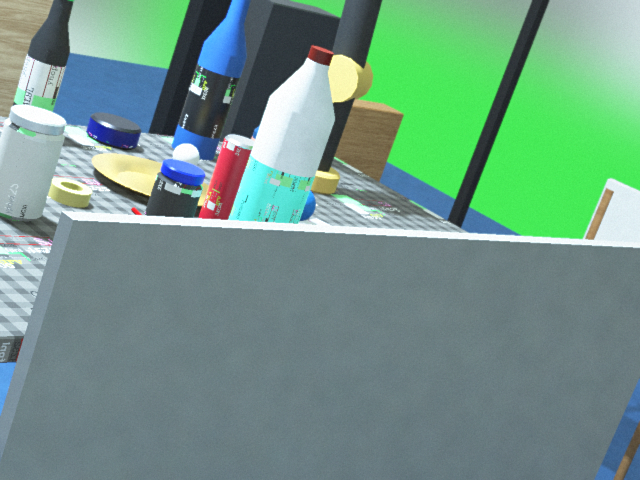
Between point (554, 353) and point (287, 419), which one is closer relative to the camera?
point (287, 419)

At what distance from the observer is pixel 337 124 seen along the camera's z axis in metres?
2.25

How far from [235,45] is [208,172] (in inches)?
8.54

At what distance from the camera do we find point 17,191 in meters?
1.59

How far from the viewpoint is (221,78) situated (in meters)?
2.17

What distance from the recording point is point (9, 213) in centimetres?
159.9

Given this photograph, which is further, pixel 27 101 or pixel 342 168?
pixel 342 168

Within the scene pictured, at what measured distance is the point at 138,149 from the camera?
7.003ft

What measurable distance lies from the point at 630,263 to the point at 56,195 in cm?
85.0

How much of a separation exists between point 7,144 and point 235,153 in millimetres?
349

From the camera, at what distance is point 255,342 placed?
4.700 feet

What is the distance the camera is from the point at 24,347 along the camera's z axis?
122.8 centimetres

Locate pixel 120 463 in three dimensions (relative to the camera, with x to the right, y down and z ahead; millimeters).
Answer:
(-209, 235, 1367)

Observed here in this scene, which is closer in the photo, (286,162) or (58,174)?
(286,162)

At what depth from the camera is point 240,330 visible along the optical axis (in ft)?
4.62

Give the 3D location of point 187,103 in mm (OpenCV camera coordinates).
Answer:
(-224, -231, 2200)

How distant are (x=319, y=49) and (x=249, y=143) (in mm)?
240
